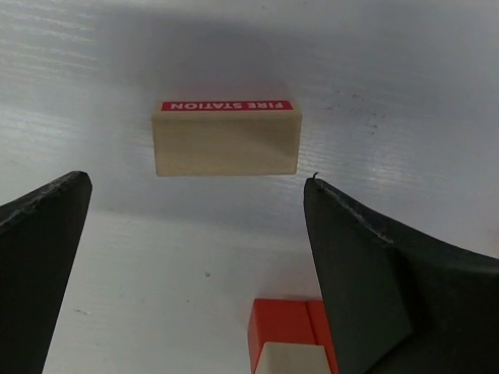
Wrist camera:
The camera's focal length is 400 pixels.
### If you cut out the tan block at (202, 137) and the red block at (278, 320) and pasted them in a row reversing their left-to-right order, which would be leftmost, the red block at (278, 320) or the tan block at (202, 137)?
The red block.

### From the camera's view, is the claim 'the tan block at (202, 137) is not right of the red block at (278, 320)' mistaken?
No.

